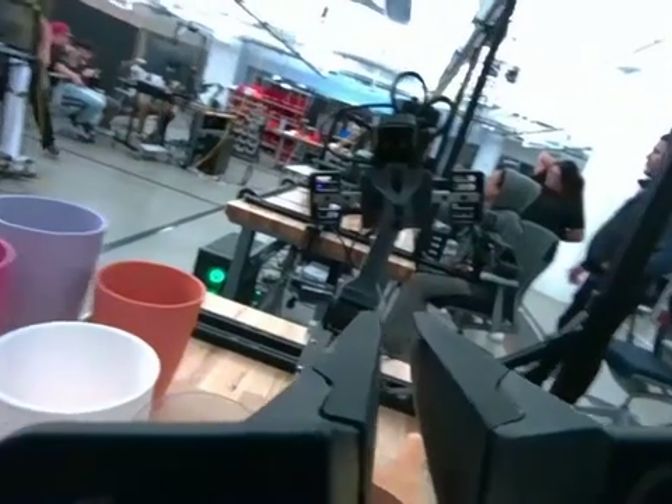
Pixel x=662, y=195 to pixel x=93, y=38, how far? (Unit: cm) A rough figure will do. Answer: 594
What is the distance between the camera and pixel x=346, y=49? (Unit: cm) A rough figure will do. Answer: 514
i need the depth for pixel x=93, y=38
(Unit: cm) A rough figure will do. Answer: 512
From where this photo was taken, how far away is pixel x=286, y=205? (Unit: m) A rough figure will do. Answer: 2.17
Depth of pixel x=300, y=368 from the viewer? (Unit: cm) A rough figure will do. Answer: 76
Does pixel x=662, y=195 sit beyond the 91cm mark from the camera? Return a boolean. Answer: False
